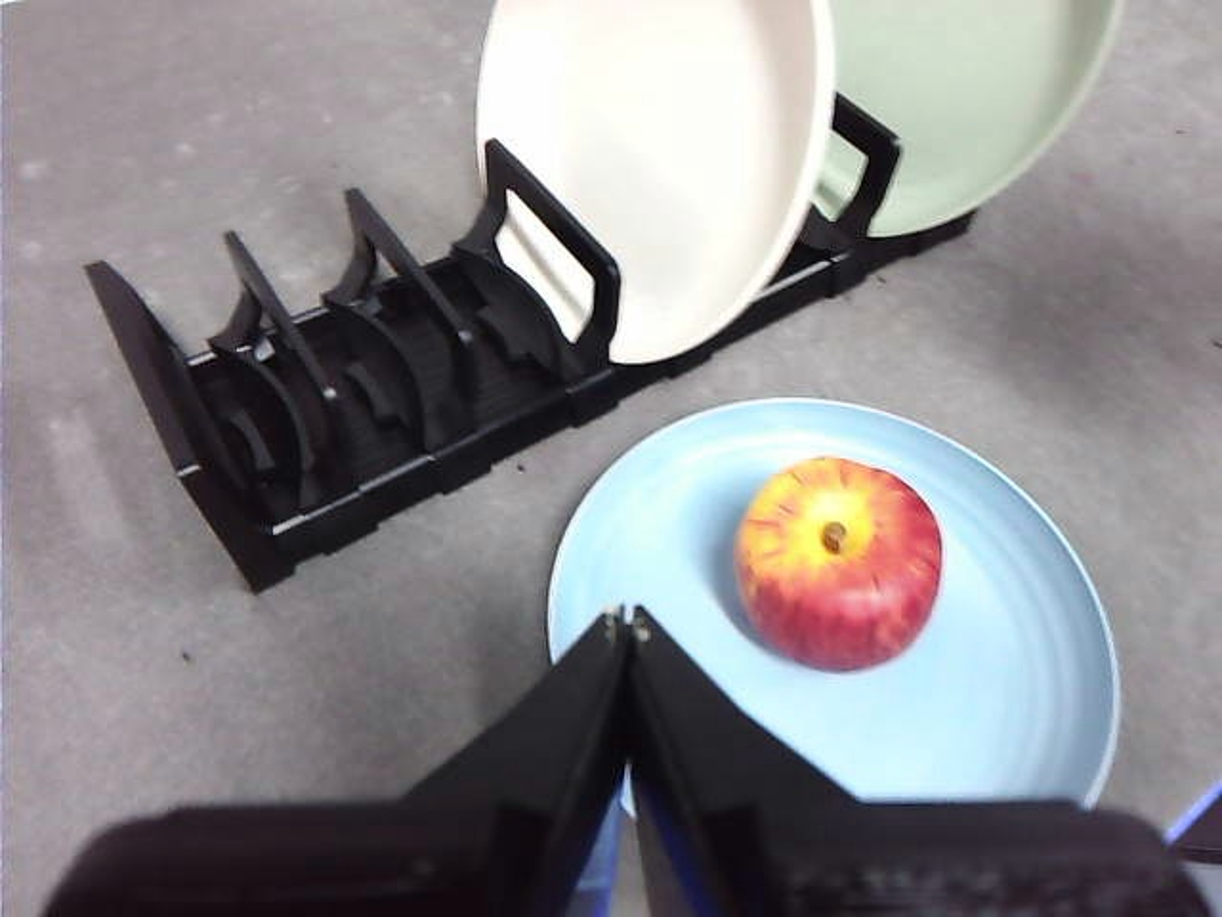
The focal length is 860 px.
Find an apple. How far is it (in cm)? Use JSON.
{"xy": [841, 560], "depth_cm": 28.6}
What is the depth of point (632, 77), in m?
0.381
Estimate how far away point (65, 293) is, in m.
0.441
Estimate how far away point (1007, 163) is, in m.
0.398
